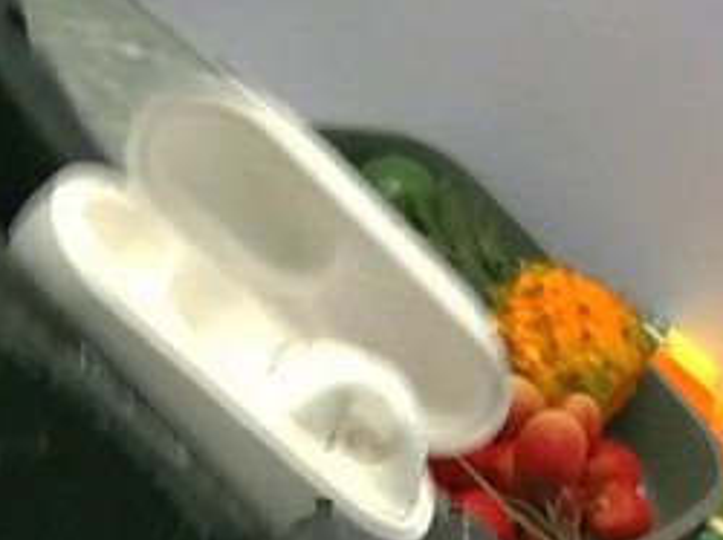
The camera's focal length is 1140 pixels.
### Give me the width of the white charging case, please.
1.6 inches.

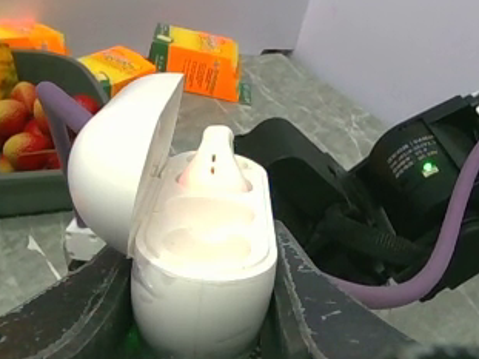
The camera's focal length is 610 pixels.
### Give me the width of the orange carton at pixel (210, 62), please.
3.5 inches.

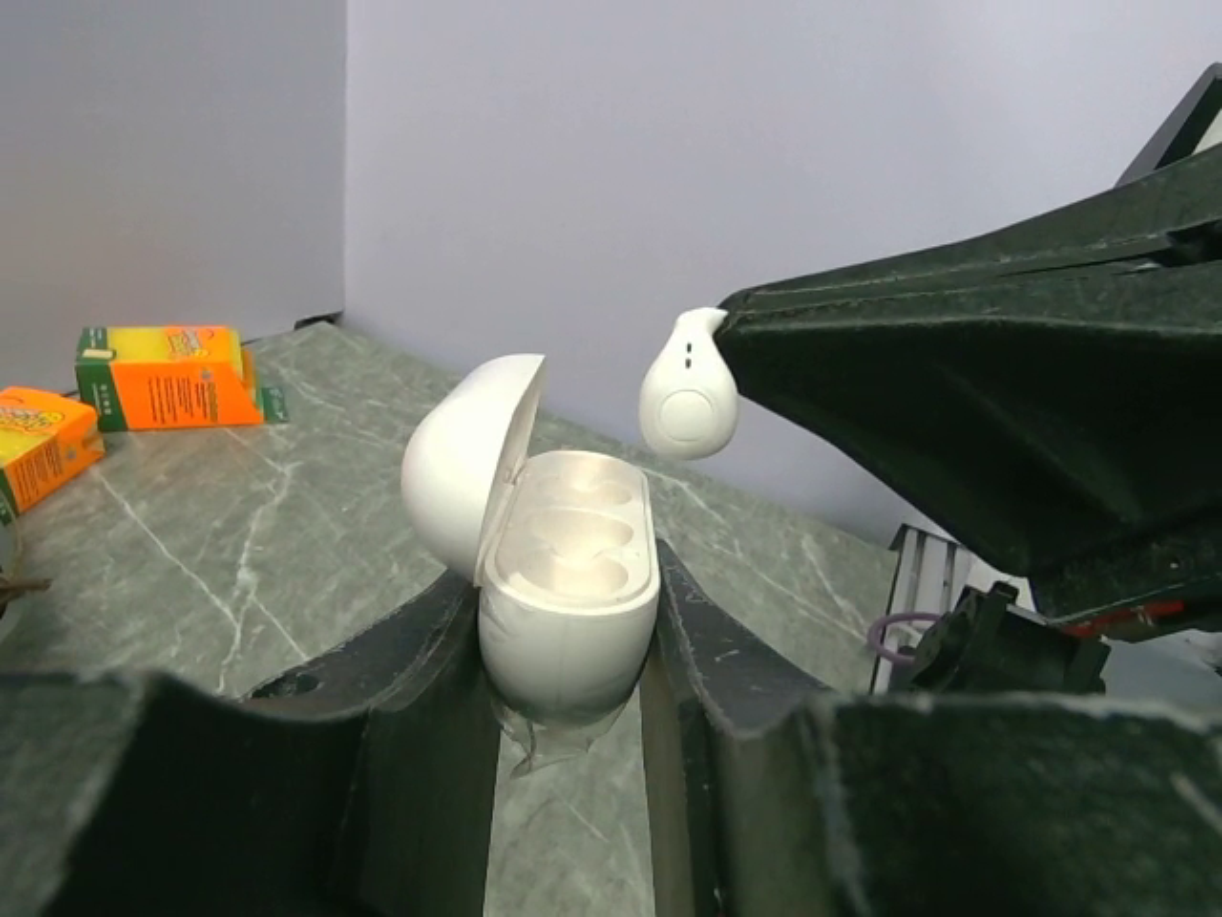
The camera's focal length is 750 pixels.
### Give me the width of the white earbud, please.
0.5 inches.

